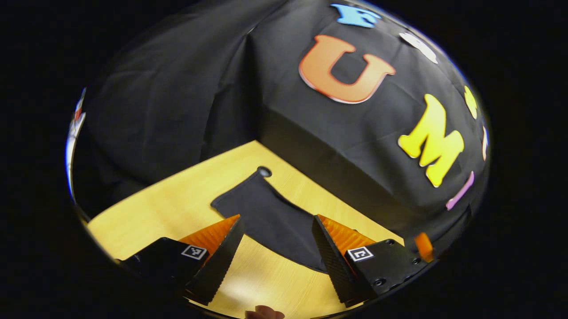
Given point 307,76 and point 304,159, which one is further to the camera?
point 304,159

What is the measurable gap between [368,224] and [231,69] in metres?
0.923

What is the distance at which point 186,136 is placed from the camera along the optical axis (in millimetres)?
466

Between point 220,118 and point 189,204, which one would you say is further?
point 220,118

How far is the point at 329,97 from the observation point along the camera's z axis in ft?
1.236

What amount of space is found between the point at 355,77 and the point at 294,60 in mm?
210

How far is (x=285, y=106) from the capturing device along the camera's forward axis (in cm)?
42.8

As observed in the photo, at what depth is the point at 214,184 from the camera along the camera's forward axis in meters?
0.309

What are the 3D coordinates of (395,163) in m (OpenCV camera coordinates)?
(0.385, 0.010, 0.372)

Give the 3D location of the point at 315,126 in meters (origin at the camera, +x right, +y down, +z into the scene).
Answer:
(0.101, -0.126, 0.423)

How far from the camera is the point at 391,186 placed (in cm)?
40.6

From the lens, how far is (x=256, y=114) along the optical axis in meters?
0.486

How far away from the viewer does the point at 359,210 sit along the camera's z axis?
51.9cm

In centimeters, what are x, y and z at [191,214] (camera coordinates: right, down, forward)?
(-19.3, 12.7, 22.7)

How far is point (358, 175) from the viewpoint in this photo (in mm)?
442

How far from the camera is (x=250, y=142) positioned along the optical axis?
53.7 centimetres

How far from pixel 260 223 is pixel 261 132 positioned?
370 millimetres

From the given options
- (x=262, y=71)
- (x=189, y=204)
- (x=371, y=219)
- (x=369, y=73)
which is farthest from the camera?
(x=371, y=219)

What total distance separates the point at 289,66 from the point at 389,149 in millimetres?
458

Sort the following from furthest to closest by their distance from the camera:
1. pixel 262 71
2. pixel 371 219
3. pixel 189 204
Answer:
pixel 371 219 → pixel 262 71 → pixel 189 204

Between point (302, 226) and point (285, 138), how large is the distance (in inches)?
13.02

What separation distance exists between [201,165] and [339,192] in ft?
1.630
